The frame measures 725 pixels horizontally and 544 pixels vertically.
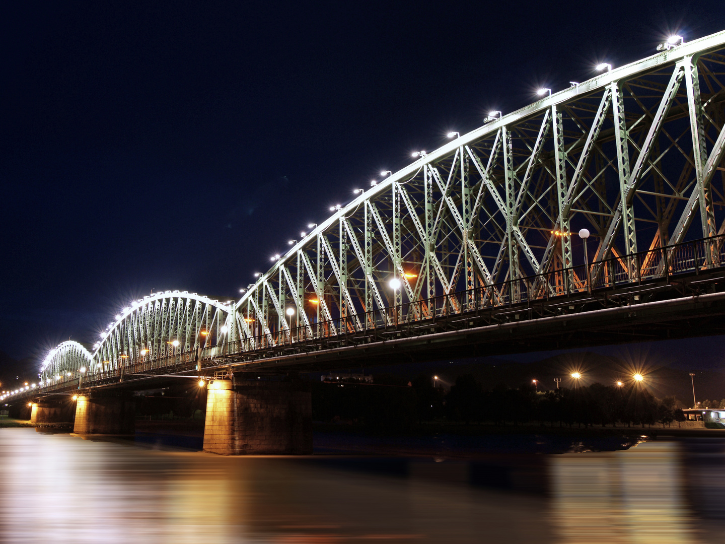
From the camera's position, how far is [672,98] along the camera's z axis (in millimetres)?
28946

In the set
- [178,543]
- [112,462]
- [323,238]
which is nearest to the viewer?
[178,543]

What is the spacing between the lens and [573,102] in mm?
35913

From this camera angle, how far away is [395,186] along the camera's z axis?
2024 inches

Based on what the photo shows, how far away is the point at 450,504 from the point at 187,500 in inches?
306

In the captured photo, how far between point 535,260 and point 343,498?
19.5 metres

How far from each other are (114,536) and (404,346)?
91.7 ft

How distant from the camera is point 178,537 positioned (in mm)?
12620

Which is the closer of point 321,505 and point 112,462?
point 321,505

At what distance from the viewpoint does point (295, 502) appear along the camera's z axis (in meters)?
18.6

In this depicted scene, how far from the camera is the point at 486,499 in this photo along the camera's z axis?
712 inches

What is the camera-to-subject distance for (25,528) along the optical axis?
13.5 m

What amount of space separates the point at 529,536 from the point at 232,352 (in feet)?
181

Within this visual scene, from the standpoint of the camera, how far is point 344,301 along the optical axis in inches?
2183

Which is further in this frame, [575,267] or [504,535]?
[575,267]

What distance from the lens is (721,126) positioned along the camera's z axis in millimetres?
33100

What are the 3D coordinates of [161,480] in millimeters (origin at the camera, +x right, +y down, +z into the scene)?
(-8388, 8702, 25953)

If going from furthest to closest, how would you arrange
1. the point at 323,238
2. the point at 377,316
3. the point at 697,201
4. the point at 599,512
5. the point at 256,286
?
the point at 256,286 > the point at 323,238 > the point at 377,316 > the point at 697,201 > the point at 599,512

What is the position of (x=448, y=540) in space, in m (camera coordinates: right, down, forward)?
(1.74, 5.43, 12.69)

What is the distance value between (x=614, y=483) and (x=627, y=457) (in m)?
11.2

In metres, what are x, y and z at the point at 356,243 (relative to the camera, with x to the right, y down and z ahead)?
(-0.52, -2.53, 54.72)

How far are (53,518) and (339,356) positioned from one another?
3117 cm

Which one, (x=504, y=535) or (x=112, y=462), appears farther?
(x=112, y=462)
